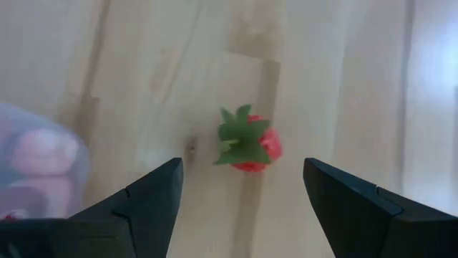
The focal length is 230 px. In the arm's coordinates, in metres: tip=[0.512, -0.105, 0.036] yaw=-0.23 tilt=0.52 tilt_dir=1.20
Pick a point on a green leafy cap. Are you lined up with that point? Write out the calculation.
Green leafy cap: pixel (247, 140)
Going straight down, the gripper lands at: (244, 166)
Offset right in the picture ~ 0.002 m
Offset up in the picture ~ 0.015 m
Picture right, in the arm's axes = (cos(yaw), sin(yaw)) = (cos(-0.23), sin(-0.23)) = (0.974, -0.228)
Picture up, in the arm's axes = (-sin(yaw), cos(yaw)) = (0.228, 0.974)
Move = offset right * picture right + offset up * picture up = 0.002 * (0.974, -0.228) + 0.015 * (0.228, 0.974) = (0.005, 0.014) m
New position = tip + move = (0.512, -0.105) + (0.005, 0.014) = (0.517, -0.091) m
Distance to move = sqrt(0.005**2 + 0.014**2) = 0.015 m
Lined up (within 0.02 m)? 0.015 < 0.02, so yes
